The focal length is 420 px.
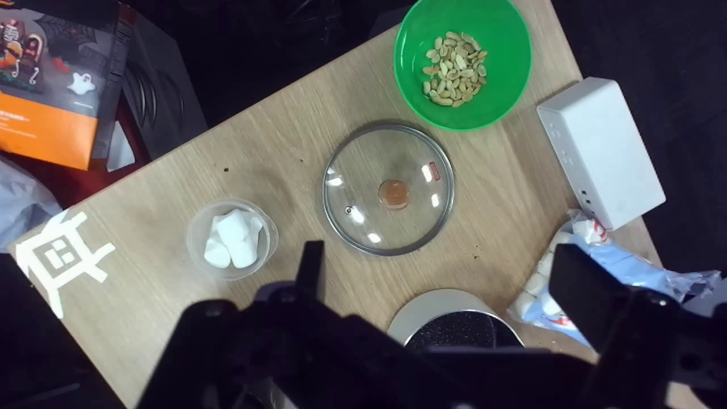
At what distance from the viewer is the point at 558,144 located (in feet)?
1.740

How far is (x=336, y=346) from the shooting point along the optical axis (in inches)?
3.46

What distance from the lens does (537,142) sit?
0.548 metres

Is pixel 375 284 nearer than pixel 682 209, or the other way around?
pixel 375 284

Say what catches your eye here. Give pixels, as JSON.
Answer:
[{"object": "glass lid", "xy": [389, 227]}]

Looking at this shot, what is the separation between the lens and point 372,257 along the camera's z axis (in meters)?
0.550

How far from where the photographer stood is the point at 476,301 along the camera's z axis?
0.534m

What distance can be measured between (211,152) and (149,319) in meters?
0.230

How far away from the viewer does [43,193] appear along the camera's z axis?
0.618m

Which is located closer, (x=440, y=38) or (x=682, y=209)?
(x=440, y=38)

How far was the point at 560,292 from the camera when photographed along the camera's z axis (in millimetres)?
154

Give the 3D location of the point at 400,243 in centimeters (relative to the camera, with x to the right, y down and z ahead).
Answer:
(4.9, 4.8, 54.8)

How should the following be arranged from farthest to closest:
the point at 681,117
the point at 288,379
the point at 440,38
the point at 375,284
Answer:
the point at 681,117, the point at 375,284, the point at 440,38, the point at 288,379

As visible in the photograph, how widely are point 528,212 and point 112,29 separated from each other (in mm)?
640

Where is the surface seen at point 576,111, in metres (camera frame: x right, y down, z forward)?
(0.249, -0.111, 0.487)

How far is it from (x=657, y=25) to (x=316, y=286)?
1649 mm

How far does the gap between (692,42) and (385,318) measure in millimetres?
1465

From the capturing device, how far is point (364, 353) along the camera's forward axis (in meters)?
0.086
